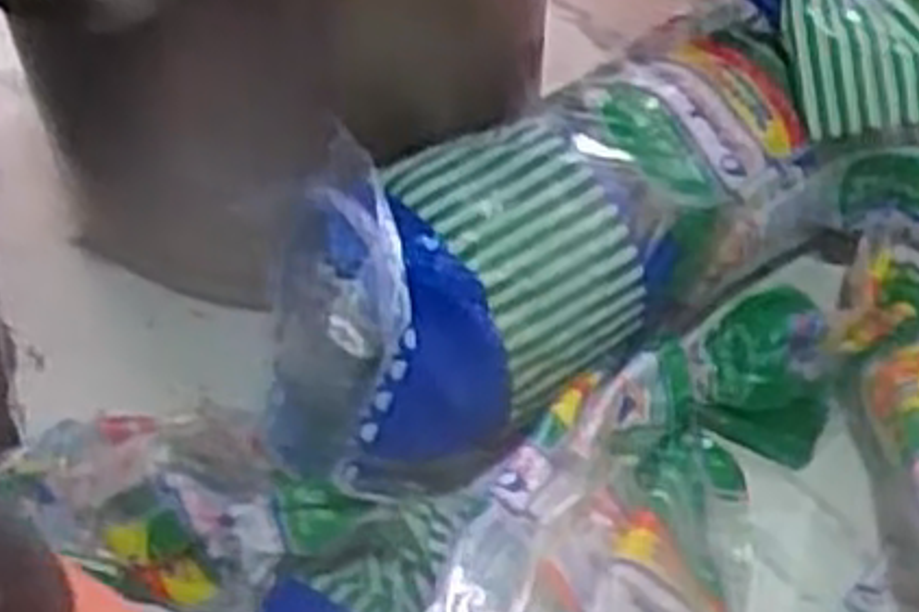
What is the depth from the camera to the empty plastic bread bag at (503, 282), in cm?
73.1
